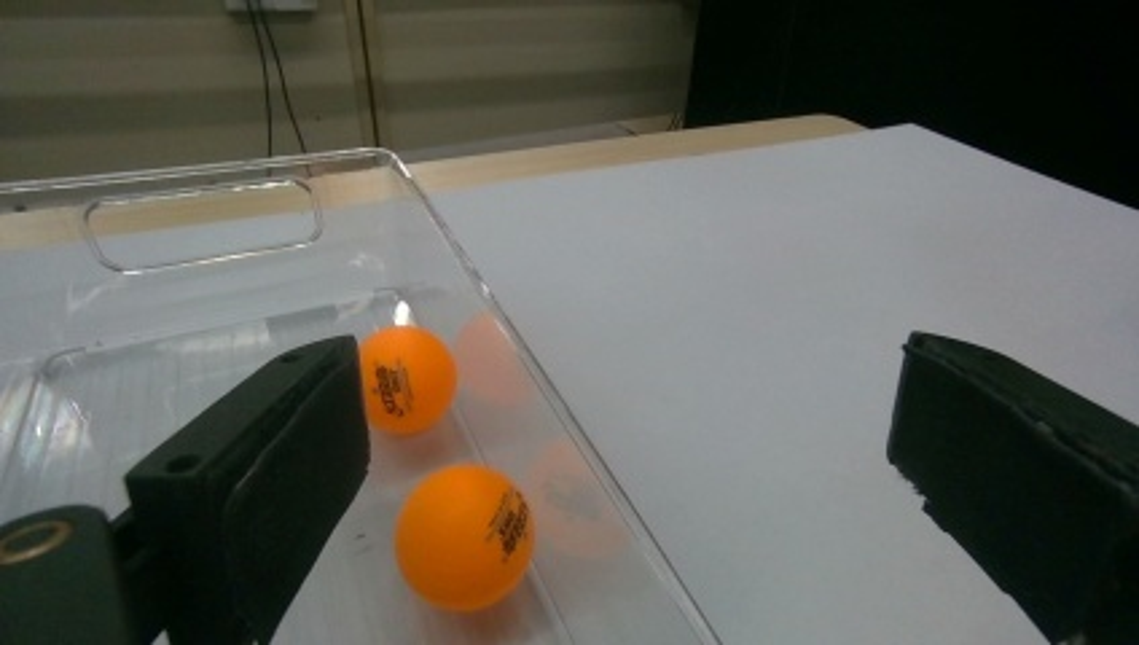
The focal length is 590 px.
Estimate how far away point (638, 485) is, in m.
0.222
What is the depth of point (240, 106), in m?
1.264
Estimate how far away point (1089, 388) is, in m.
0.288
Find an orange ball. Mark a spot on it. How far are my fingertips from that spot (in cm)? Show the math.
Where the fingertips would meet: at (619, 361), depth ~ 11.4 cm
Orange ball: at (463, 522), depth ~ 15.5 cm
Ahead = object depth - fingertip depth = 15.5 - 11.4 = 4.1 cm
Right of the fingertips ~ -3.8 cm
Down from the fingertips ~ 4.6 cm
Straight-line distance = sqrt(ahead**2 + right**2 + down**2) = sqrt(4.1**2 + (-3.8)**2 + 4.6**2) = 7.2 cm
